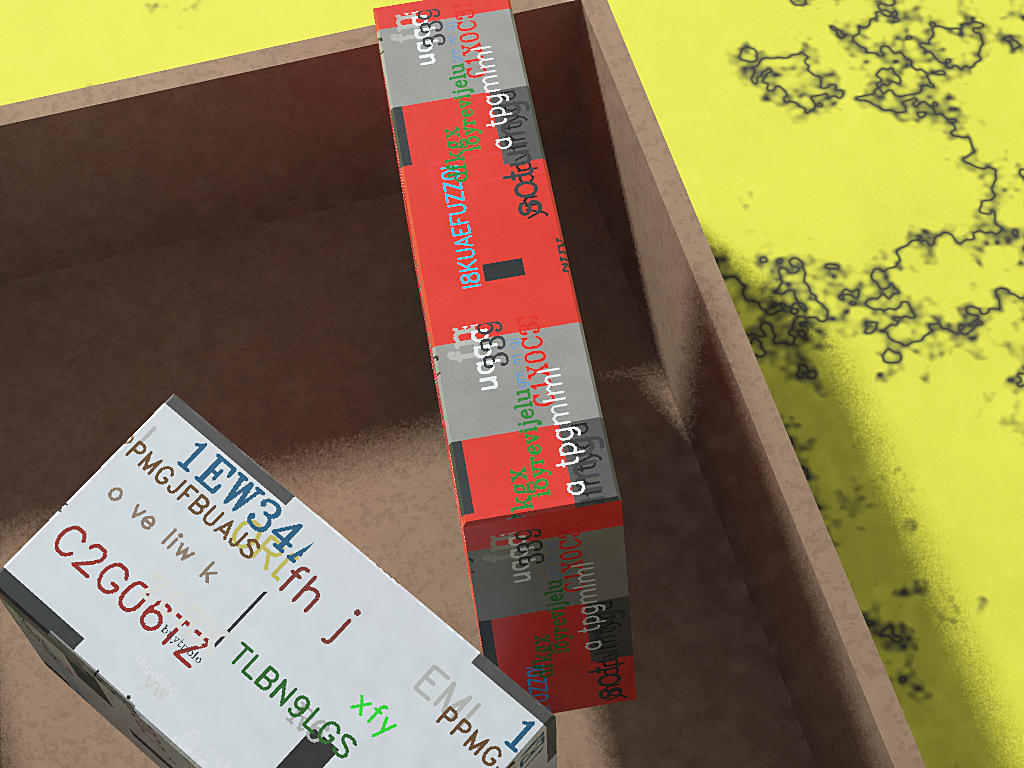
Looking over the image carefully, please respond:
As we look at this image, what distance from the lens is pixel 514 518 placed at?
614 millimetres

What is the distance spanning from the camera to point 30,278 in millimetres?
825

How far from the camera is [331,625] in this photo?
628mm

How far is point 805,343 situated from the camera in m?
0.81

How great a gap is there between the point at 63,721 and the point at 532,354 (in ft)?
0.62

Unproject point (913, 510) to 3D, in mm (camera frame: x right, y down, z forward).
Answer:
(118, 37, 779)

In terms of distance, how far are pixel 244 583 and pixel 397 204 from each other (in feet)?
0.77

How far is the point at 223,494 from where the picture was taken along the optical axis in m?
0.64

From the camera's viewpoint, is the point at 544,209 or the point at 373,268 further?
the point at 373,268

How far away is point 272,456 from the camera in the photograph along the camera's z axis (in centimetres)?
78.8

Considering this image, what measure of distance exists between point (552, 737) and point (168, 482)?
111 mm

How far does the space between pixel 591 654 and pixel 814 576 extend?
63 mm

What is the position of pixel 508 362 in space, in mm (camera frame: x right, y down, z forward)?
(-1, -5, 642)

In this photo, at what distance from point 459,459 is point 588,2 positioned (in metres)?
0.22

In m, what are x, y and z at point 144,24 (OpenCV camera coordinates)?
(-0.123, -0.120, 0.889)

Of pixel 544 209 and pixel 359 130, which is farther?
pixel 359 130

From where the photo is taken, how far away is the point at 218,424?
0.79 meters

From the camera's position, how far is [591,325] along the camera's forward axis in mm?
814

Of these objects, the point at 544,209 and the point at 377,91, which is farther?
the point at 377,91

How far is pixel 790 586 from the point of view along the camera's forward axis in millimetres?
710

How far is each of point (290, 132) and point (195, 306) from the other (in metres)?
0.06
